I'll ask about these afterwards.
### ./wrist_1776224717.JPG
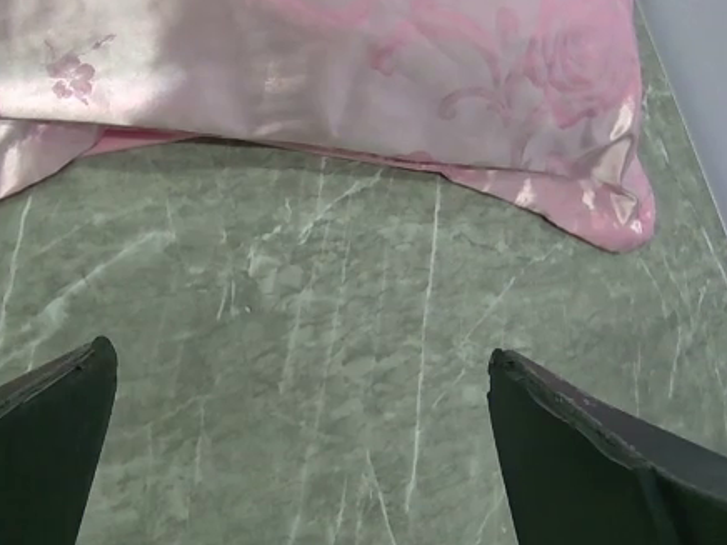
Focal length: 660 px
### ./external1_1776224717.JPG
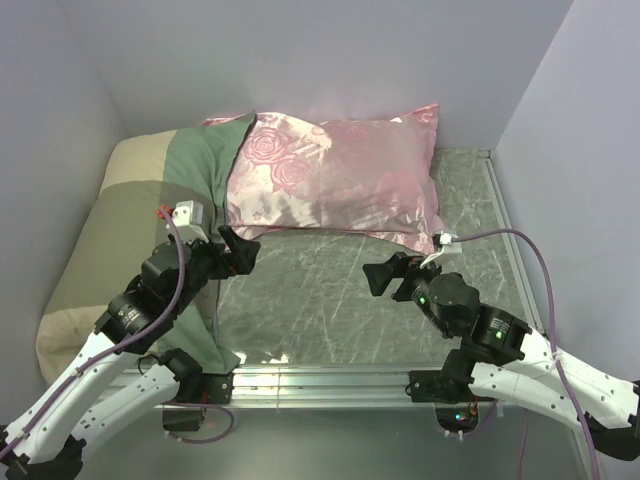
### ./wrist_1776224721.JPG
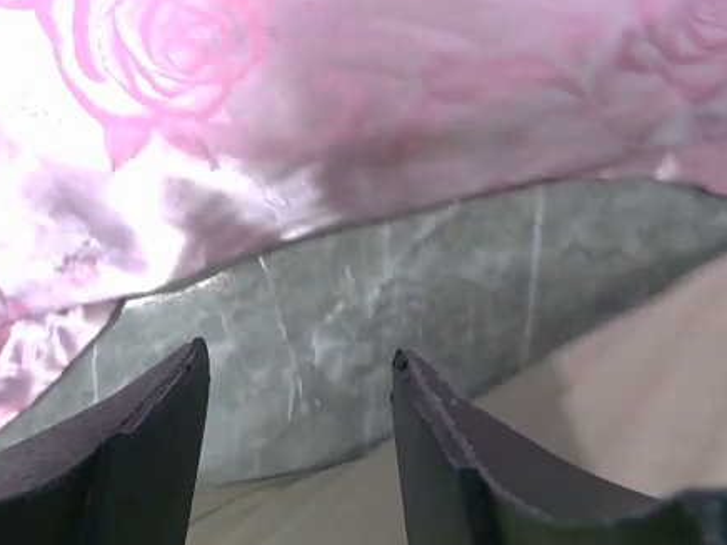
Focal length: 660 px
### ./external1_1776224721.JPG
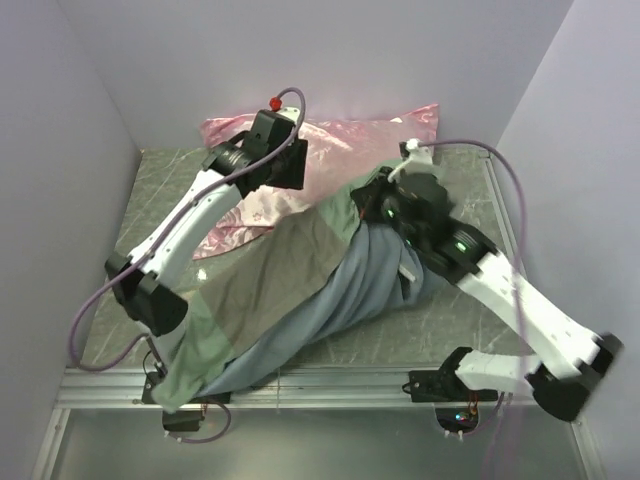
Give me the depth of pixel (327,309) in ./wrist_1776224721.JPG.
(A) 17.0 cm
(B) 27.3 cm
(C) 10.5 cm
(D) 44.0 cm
D
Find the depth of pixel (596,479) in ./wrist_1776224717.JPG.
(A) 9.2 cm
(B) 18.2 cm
A
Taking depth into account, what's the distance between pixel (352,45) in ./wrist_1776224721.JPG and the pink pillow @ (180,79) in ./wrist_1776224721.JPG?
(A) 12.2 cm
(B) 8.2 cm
B
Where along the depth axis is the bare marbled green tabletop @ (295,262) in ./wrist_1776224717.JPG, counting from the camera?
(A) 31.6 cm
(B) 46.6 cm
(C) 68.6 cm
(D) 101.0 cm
B
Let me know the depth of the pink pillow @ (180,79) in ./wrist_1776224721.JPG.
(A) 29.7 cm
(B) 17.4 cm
A
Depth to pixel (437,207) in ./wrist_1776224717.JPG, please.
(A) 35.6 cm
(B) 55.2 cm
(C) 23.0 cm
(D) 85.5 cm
B
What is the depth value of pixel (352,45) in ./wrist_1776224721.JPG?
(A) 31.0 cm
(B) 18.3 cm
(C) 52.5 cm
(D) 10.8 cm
A
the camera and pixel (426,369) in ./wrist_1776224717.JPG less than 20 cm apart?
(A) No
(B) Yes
A
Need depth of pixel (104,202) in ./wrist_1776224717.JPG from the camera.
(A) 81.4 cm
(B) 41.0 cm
B
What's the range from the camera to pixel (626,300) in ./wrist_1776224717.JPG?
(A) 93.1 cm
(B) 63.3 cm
B
